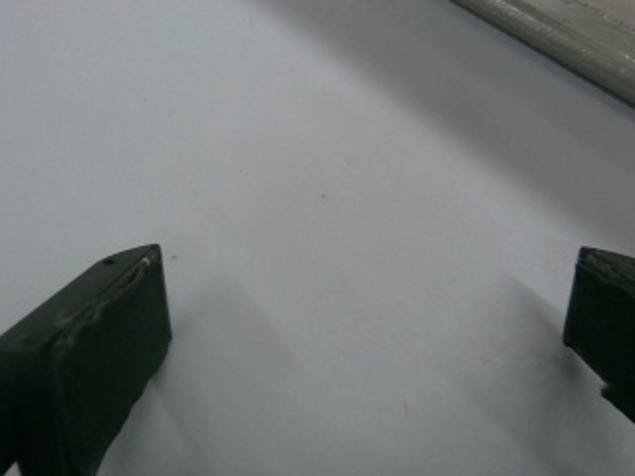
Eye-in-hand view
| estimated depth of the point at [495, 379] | 9.6 centimeters |
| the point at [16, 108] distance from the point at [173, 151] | 5.3 centimeters |
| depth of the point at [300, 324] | 10.2 centimeters |
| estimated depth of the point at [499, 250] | 11.1 centimeters |
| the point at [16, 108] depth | 13.2 centimeters |
